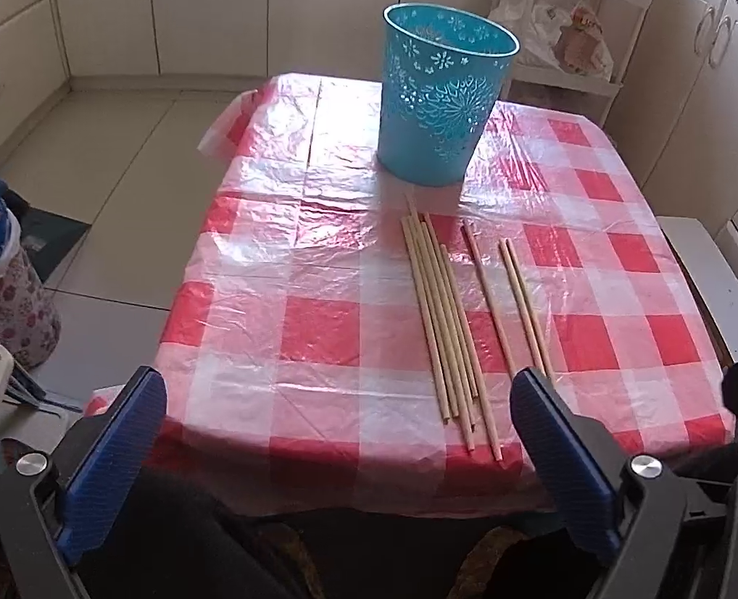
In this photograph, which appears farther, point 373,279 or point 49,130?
point 49,130

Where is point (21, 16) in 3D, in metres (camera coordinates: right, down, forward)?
(-1.051, -0.831, 0.832)

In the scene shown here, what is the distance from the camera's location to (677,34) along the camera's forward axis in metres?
0.85

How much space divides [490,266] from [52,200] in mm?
1131

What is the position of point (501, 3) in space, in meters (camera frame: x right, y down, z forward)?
(0.364, -0.755, 0.939)

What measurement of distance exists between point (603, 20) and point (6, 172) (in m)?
1.85

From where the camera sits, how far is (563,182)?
1.522 feet

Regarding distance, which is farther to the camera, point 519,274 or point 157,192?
point 157,192

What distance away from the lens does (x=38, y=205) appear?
94.5cm

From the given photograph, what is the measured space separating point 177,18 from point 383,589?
1.56 m

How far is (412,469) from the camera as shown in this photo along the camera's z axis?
27.0 centimetres

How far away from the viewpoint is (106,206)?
96.2 cm

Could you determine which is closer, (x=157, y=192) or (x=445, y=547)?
(x=445, y=547)

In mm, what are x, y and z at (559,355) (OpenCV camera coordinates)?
(153, 48, 336)

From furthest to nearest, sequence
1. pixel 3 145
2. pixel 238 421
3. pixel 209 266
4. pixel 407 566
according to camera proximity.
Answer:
1. pixel 3 145
2. pixel 407 566
3. pixel 209 266
4. pixel 238 421

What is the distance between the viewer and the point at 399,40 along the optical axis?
0.35 m

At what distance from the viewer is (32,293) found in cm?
62.6

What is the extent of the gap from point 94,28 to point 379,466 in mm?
1616

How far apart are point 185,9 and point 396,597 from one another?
156.5 cm

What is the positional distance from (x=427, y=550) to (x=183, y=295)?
502 mm

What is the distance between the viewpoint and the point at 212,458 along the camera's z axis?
27.7 centimetres

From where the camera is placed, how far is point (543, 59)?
0.95m

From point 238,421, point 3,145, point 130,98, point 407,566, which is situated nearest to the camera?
point 238,421
